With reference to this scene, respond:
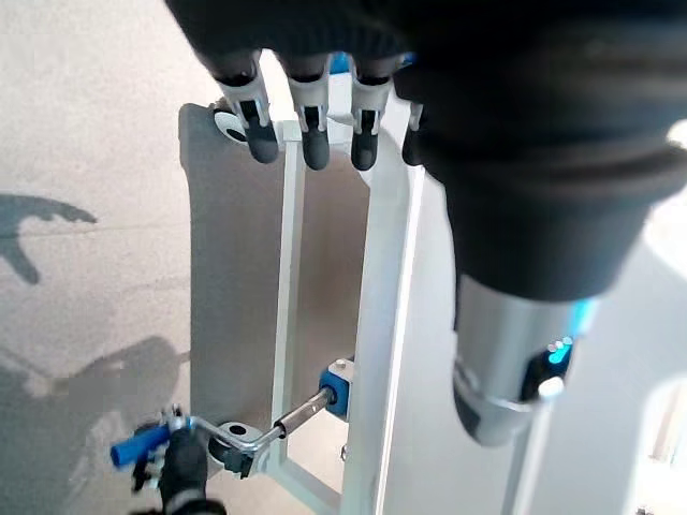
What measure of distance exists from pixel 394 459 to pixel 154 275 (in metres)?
0.517

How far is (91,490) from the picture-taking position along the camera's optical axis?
0.601 metres

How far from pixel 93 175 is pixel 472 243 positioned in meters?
0.632

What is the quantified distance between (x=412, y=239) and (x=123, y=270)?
0.519 m

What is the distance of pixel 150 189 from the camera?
57.7cm

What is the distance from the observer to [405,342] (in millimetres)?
333

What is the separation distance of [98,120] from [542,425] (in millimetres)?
686

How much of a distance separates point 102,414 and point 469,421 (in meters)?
0.717

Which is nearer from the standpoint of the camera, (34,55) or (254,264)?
(34,55)

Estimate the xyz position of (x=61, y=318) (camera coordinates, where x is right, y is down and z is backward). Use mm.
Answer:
(-449, 64, -519)

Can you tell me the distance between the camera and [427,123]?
6.6 centimetres

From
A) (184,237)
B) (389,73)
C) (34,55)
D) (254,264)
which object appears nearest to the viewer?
(389,73)

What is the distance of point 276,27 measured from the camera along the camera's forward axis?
69mm

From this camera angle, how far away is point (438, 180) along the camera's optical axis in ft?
0.229

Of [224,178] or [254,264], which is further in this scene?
[254,264]

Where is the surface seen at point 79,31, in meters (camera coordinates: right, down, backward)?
(-0.381, -0.345, -0.463)

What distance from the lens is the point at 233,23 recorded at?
69 millimetres

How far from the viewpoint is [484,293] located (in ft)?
0.243

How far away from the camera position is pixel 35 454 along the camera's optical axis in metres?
0.522

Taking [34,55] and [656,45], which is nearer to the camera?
[656,45]

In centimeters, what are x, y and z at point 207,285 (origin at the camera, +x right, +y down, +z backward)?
(-29.3, 1.8, -68.4)

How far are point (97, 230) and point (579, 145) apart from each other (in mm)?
657

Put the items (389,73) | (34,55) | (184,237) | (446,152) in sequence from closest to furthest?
(446,152) < (389,73) < (34,55) < (184,237)
